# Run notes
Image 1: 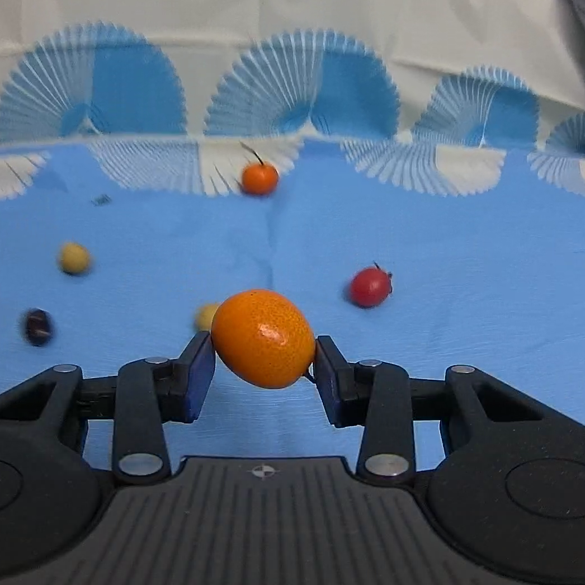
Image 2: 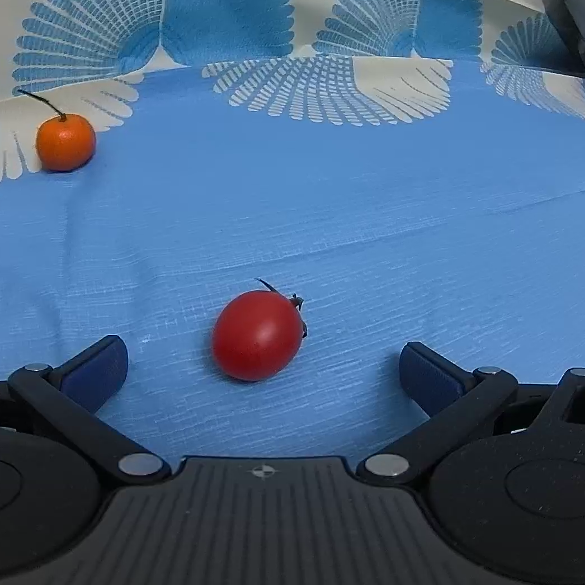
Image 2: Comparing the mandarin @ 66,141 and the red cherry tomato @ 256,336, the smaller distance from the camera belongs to the red cherry tomato.
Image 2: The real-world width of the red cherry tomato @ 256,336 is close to 3.0 centimeters.
